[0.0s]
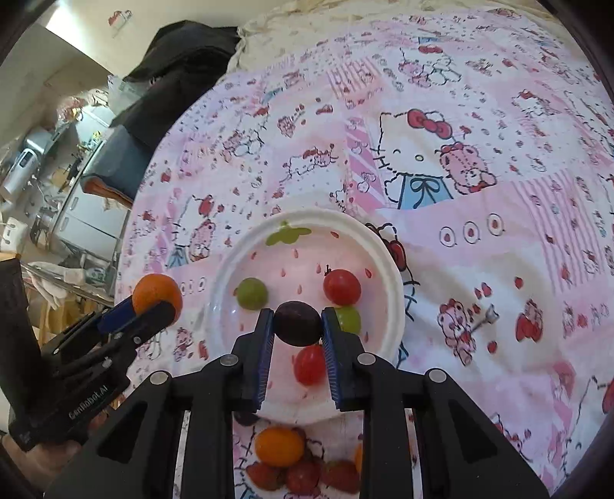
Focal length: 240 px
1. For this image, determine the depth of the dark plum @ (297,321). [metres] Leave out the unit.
0.114
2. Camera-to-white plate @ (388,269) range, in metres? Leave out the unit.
0.175
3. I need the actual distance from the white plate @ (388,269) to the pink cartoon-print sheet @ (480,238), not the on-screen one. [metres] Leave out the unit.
0.081
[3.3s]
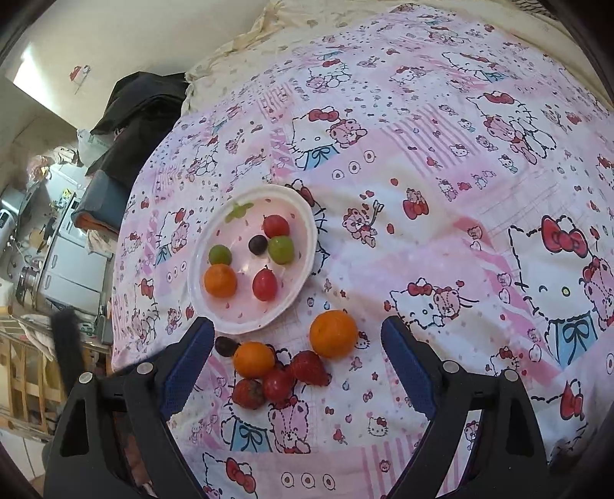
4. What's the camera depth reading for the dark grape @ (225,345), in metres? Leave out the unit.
0.251
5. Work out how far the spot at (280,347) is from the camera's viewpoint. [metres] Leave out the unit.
0.236
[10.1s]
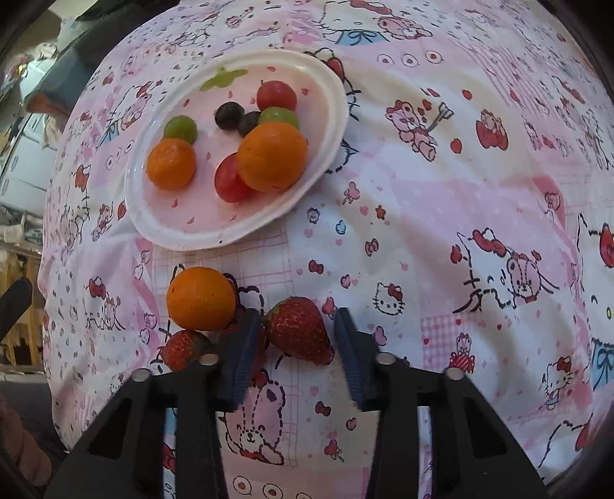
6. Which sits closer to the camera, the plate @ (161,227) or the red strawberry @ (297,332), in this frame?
red strawberry
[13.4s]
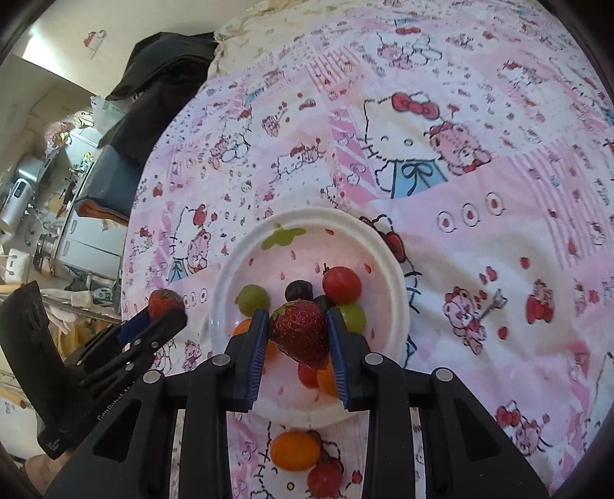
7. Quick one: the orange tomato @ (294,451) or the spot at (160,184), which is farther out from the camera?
spot at (160,184)
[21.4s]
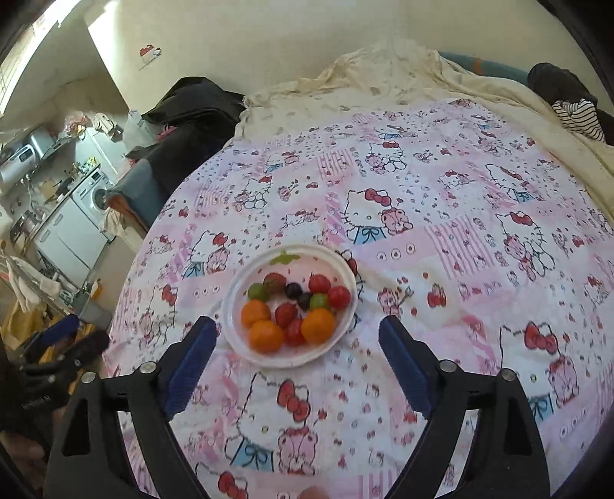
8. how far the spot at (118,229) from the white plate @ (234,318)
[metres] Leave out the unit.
0.790
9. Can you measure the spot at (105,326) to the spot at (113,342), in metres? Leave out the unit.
1.477
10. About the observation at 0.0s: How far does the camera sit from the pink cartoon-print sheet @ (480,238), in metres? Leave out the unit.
0.142
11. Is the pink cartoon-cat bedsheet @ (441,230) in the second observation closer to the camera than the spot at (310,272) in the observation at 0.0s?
yes
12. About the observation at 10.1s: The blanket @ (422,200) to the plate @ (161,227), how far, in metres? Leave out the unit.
0.175
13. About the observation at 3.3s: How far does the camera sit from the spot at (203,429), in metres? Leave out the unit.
0.207
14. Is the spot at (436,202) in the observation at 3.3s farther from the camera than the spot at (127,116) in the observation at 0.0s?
no
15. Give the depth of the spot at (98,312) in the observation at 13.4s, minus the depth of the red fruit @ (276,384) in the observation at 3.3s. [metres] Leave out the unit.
0.880
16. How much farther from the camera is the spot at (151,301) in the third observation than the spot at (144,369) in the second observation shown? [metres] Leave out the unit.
0.098
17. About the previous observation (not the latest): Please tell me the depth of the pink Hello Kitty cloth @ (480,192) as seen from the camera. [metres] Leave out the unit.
0.136
